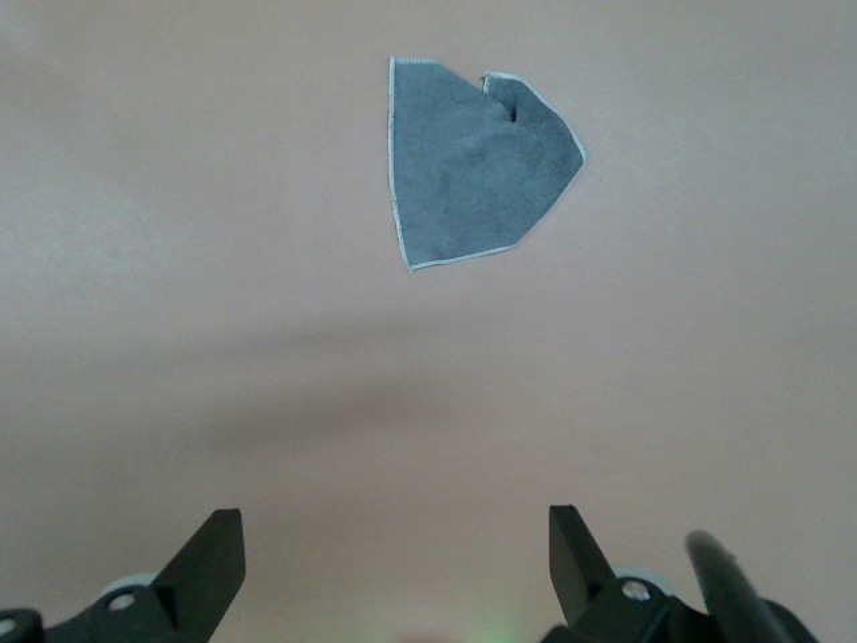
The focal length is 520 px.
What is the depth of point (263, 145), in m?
0.599
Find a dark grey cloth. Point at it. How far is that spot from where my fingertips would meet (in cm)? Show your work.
Where the fingertips would meet: at (397, 512), depth ≈ 16.4 cm
Dark grey cloth: at (484, 161), depth ≈ 60.1 cm
Ahead = object depth - fingertip depth = 60.1 - 16.4 = 43.7 cm
Right of the fingertips ≈ 7.1 cm
Down from the fingertips ≈ -24.8 cm
Distance = √(ahead² + right² + down²) = √(43.7² + 7.1² + (-24.8)²) = 50.7 cm
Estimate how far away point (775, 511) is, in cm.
67.0
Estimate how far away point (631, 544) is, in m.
0.678
